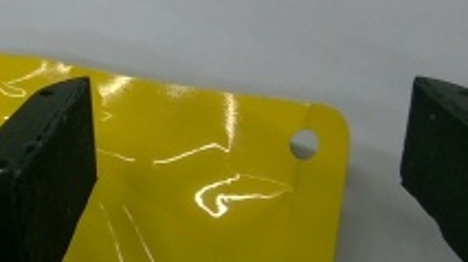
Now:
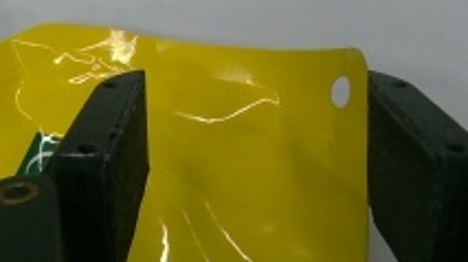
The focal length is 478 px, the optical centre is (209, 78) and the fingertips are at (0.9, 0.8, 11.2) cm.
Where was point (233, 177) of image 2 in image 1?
[177, 220]
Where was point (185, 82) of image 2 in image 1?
[126, 117]
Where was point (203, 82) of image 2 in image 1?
[145, 116]
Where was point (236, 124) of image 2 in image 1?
[178, 167]
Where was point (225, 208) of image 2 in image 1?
[166, 259]
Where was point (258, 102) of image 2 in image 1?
[205, 147]
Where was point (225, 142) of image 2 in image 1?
[169, 181]
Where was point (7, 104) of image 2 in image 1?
out of view
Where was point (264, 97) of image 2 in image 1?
[213, 143]
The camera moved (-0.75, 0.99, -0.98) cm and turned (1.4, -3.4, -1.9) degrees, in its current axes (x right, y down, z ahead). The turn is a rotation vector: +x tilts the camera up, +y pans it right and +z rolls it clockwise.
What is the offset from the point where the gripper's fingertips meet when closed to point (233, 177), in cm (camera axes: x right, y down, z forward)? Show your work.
In image 1: (177, 220)
Lens distortion: small
With the camera's turn undone = (177, 220) rotated by (-1.4, 3.4, 1.9) degrees = (200, 232)
Disparity in y = 232 - 177 = 55 px
Pixels from centre = 232 - 78 = 154 px
Depth = (focal length * move down - pixels from centre * move ahead) / disparity = (478 * 0.99 - 154 * (-0.98)) / 55 = (473.22 - (-150.92)) / 55 = 624.14 / 55 = 11.3 cm
Right of the camera = (x - centre x) * depth / focal length = (233 - 209) * 11.3 / 478 = 0.6 cm
Down from the camera = (y - centre y) * depth / focal length = (177 - 78) * 11.3 / 478 = 2.3 cm
From the fingertips = (right, down, depth) - fingertips = (0.6, 2.3, 11.3) - (0.9, 0.8, 11.2) = (-0.3, 1.5, 0.1) cm
Between the fingers? maybe
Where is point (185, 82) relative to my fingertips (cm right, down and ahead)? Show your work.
In image 1: (126, 117)
Lens distortion: small
With the camera's turn undone = (126, 117) rotated by (-1.4, 3.4, 1.9) degrees = (153, 126)
Disparity in y = 126 - 82 = 44 px
Pixels from centre = 126 - 78 = 48 px
Depth = (focal length * move down - pixels from centre * move ahead) / disparity = (478 * 0.99 - 48 * (-0.98)) / 44 = (473.22 - (-47.04)) / 44 = 520.26 / 44 = 11.8 cm
Right of the camera = (x - centre x) * depth / focal length = (185 - 209) * 11.8 / 478 = -0.6 cm
Down from the camera = (y - centre y) * depth / focal length = (82 - 78) * 11.8 / 478 = 0.1 cm
From the fingertips = (right, down, depth) - fingertips = (-0.6, 0.1, 11.8) - (0.9, 0.8, 11.2) = (-1.5, -0.7, 0.6) cm
Between the fingers? maybe
